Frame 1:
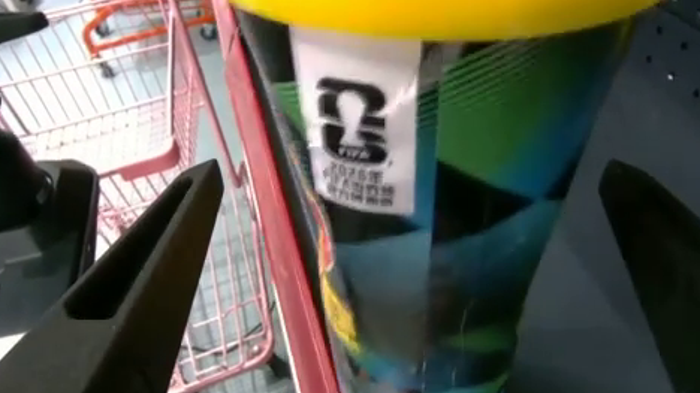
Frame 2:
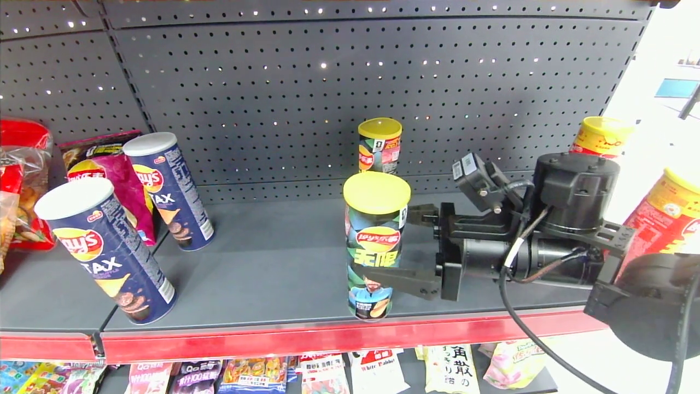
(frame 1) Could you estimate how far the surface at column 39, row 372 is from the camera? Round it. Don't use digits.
seven centimetres
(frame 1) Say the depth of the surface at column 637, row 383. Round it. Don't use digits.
twenty-two centimetres
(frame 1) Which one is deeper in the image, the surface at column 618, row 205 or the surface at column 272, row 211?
the surface at column 272, row 211
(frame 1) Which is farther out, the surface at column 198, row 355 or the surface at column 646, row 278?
the surface at column 198, row 355
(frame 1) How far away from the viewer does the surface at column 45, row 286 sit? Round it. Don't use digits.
forty-four centimetres
